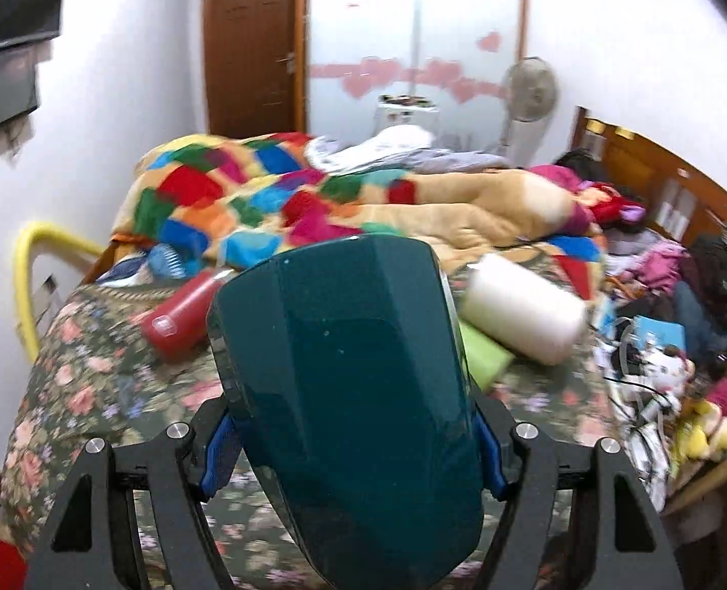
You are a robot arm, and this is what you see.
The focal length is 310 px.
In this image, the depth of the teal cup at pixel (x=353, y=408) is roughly 70mm.
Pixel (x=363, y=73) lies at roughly 1662mm from the camera.
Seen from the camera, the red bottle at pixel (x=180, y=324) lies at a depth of 281mm.
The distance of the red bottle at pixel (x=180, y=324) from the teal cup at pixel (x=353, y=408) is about 280mm.
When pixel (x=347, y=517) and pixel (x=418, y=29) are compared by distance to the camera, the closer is pixel (x=347, y=517).
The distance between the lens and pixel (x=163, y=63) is 1411mm.
